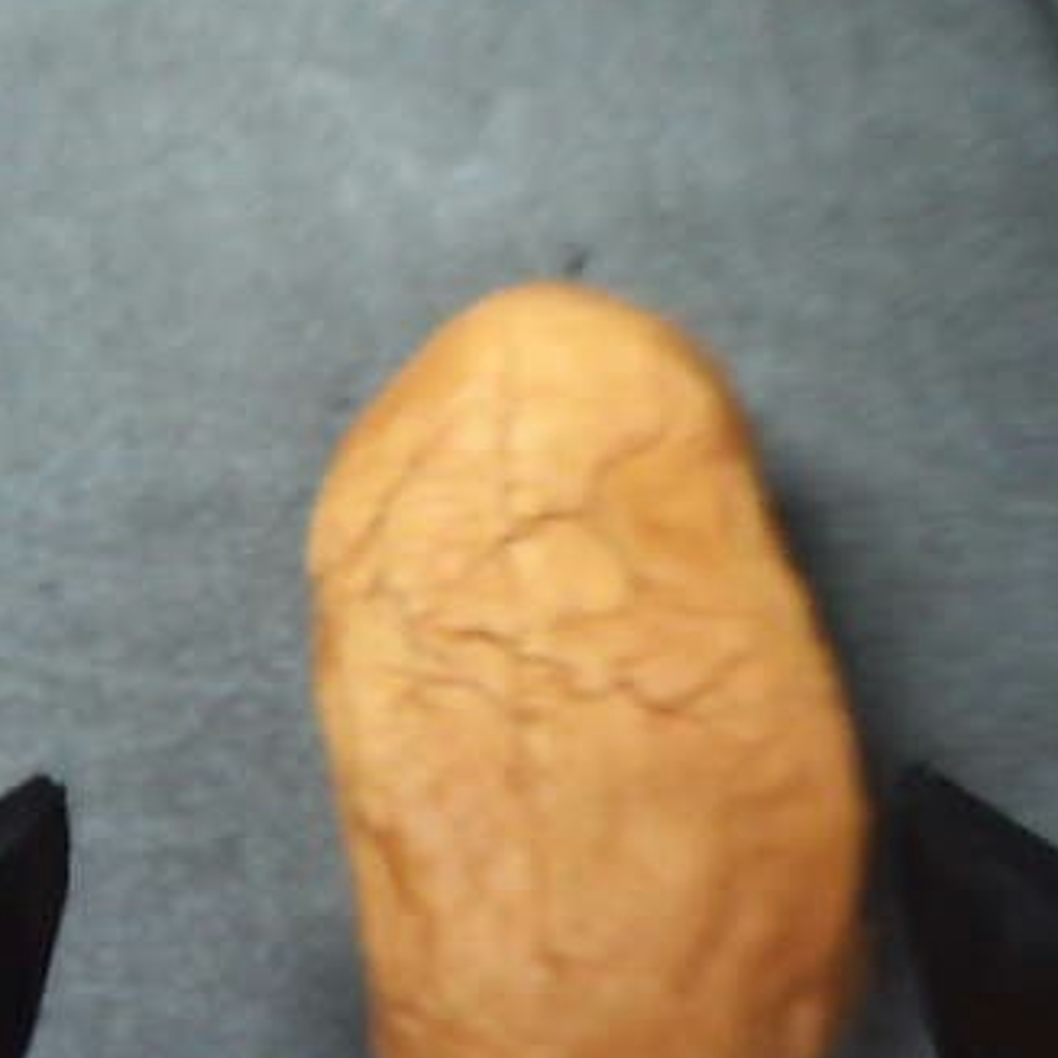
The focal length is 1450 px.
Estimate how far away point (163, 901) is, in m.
0.166
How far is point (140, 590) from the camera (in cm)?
18.1
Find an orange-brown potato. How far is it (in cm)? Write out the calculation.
Pixel: (590, 736)
Opposite edges: (339, 798), (850, 712)
Size in the image = sqrt((850 - 339)**2 + (798 - 712)**2) = 518 px
Physical size ~ 4.7 cm
Depth = focal length * physical size / size in the image = 1450 * 4.7 / 518 = 13.2 cm
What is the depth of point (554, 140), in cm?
20.6
